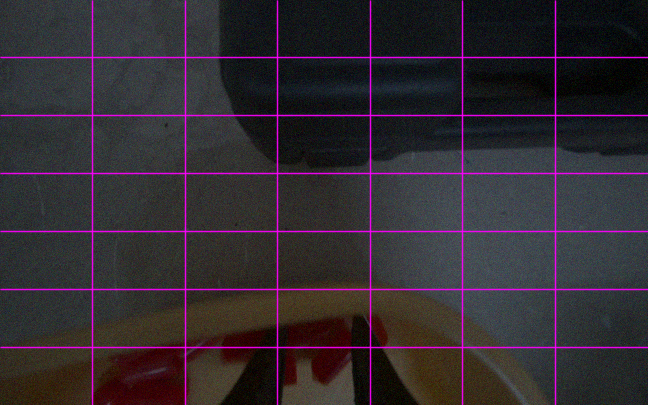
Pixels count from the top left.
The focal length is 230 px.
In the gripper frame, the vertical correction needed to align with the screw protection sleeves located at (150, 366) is 1.1 centimetres down.
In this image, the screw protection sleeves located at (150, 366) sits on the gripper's left.
